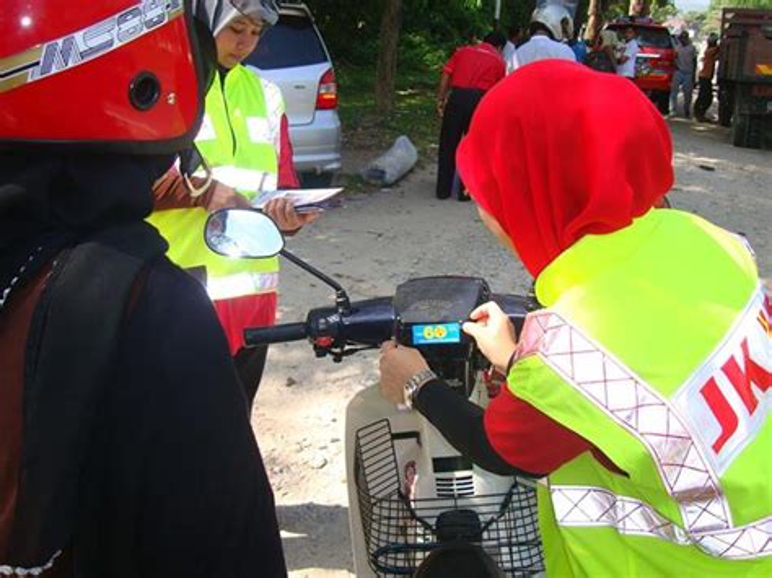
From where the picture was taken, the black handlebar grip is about 9 ft away.
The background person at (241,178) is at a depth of 11 ft.
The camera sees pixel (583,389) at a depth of 7 ft.
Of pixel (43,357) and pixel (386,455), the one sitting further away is pixel (386,455).
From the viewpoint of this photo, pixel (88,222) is 7 ft away.
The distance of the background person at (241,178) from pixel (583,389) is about 5 ft.
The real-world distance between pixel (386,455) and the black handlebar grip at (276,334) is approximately 1 ft.
